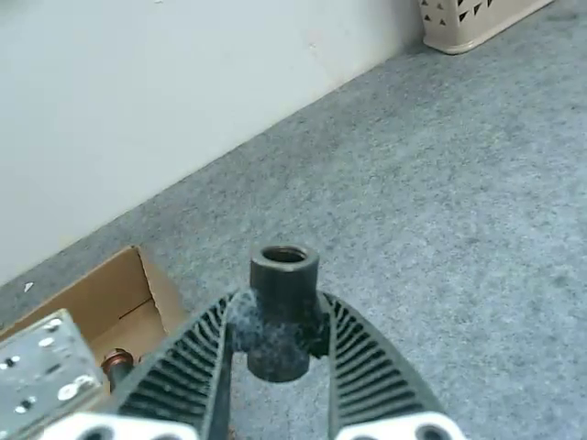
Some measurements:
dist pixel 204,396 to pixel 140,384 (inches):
0.5
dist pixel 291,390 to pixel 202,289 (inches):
4.8
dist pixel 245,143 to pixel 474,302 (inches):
12.2
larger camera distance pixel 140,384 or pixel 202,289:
pixel 202,289
